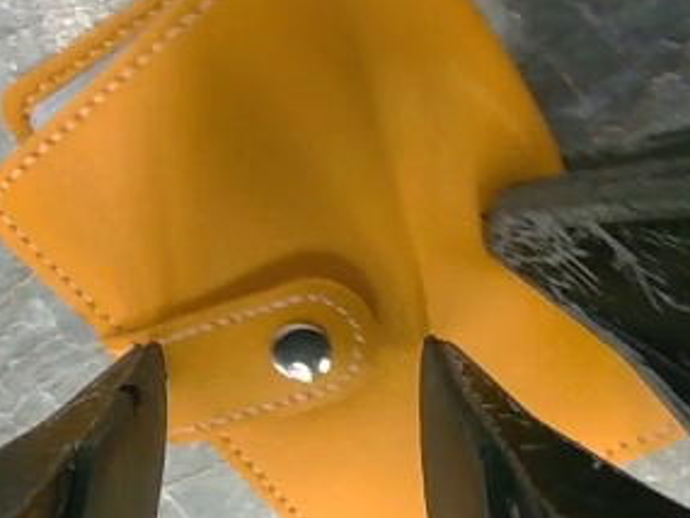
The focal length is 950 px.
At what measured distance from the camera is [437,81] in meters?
0.143

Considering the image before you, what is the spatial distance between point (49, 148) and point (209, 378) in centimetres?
4.4

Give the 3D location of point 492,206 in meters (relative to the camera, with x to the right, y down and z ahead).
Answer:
(0.023, -0.008, 0.149)

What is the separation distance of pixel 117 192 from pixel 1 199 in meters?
0.018

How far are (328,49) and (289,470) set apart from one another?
0.073 m

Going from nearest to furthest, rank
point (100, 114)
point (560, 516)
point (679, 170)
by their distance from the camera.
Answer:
1. point (560, 516)
2. point (679, 170)
3. point (100, 114)

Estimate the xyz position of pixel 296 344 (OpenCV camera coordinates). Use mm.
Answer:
(-8, 14, 151)

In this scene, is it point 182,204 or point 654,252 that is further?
point 182,204

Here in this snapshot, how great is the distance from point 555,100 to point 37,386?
10.7 cm

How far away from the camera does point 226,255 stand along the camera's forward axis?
0.490 ft

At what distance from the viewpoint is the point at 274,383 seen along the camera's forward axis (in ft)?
0.506

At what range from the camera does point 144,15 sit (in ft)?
0.499

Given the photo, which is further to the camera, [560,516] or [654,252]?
[654,252]

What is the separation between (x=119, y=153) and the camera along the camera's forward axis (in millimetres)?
143

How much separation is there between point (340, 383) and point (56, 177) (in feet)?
0.182

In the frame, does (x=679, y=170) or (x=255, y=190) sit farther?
(x=255, y=190)

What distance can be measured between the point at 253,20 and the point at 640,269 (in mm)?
65

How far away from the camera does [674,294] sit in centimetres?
12.7

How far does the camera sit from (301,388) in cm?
15.5

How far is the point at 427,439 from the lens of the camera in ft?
0.461

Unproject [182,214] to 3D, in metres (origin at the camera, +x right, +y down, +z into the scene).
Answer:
(-0.025, -0.007, 0.147)

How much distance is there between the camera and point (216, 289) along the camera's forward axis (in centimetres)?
15.1

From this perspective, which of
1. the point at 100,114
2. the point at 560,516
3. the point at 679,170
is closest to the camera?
the point at 560,516
